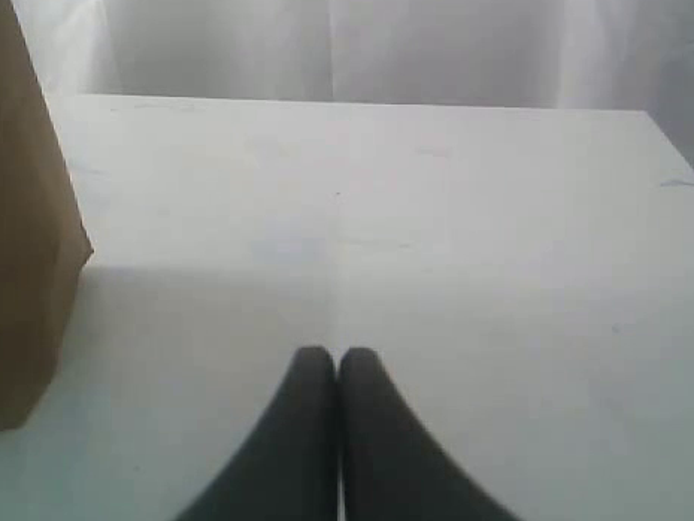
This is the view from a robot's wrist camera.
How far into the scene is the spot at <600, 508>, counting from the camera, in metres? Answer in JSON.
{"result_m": 0.335}
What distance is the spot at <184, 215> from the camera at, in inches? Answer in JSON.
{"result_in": 21.2}
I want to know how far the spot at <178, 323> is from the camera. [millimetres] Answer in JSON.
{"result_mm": 431}
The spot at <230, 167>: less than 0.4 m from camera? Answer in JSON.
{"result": false}
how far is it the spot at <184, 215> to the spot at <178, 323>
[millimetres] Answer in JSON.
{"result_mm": 130}
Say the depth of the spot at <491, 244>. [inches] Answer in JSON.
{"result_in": 20.4}
